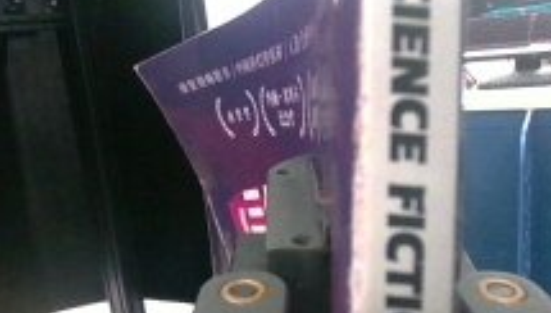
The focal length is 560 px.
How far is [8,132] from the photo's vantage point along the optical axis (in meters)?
1.519

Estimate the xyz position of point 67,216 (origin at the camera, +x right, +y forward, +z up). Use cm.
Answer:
(-60.7, 164.7, -17.7)

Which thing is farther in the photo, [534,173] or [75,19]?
[75,19]

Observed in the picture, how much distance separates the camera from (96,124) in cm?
160.8

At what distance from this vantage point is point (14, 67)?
1539 mm

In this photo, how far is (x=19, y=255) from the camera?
154.5 cm

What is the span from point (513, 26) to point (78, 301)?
1.574 m

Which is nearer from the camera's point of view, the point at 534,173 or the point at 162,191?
the point at 534,173

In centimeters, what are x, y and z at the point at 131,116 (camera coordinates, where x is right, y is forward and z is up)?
(-41.1, 161.8, 11.4)

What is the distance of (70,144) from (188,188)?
36.9 cm

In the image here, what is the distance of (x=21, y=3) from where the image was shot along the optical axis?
1490 millimetres

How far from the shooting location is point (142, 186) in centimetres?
165.5

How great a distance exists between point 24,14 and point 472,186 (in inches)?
55.58

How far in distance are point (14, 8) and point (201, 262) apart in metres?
0.859

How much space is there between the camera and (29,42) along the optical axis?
1.556m

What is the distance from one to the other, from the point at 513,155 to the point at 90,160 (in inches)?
56.50

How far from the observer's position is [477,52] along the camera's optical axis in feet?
5.743

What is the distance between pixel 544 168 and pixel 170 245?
141.3cm

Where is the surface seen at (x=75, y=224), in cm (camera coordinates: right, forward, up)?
(-59.1, 166.3, -20.2)

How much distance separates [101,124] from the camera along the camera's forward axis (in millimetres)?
1618
